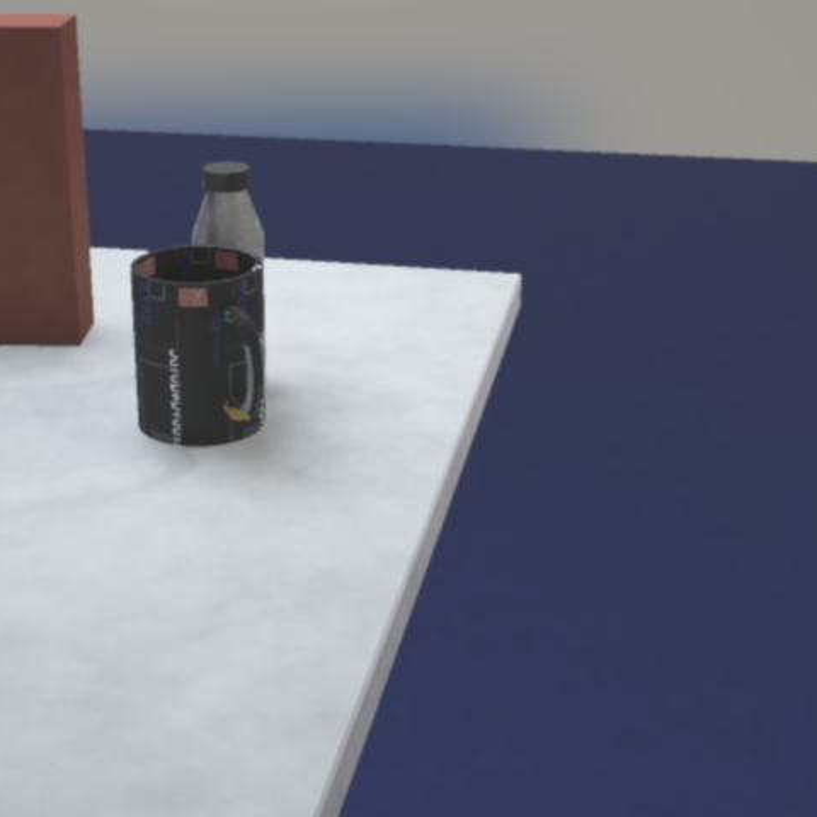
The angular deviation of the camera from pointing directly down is 68°.
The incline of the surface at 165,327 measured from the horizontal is 90°.
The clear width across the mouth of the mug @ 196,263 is 75 mm.
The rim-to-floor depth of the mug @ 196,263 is 104 mm.
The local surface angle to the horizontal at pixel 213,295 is 90°.
